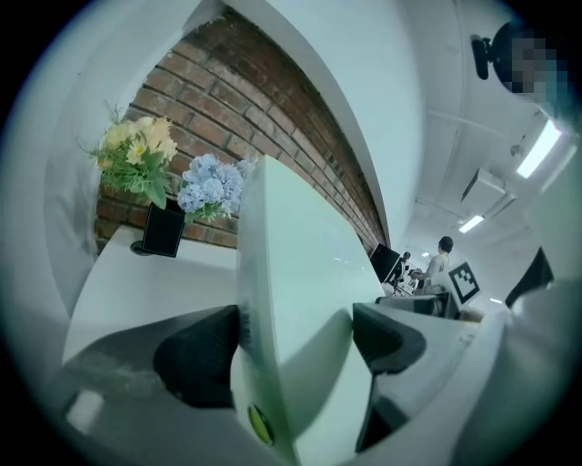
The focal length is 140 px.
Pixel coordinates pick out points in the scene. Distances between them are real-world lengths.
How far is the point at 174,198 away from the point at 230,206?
22.9cm

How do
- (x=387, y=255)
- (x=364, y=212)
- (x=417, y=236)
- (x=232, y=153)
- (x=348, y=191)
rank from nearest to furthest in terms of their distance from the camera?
(x=232, y=153)
(x=348, y=191)
(x=364, y=212)
(x=387, y=255)
(x=417, y=236)

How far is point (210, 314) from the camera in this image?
61 mm

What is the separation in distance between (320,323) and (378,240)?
2.424m

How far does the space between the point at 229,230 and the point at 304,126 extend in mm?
483

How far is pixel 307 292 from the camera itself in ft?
0.262

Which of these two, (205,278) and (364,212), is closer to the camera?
(205,278)

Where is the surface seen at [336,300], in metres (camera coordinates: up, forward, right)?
(-0.050, 0.094, 0.032)

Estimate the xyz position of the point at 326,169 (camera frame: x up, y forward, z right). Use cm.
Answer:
(31.8, 62.6, 16.2)

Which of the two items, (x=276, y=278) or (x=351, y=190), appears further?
(x=351, y=190)

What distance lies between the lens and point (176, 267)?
258 mm

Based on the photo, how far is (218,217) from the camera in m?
0.414

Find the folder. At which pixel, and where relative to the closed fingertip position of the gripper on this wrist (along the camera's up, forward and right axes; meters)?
(292, 300), offset (0.018, -0.041, -0.009)

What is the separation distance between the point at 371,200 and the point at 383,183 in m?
0.358

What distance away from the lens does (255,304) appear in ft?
0.215

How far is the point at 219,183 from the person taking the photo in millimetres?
197

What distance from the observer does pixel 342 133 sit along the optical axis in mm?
570

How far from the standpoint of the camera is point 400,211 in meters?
1.685
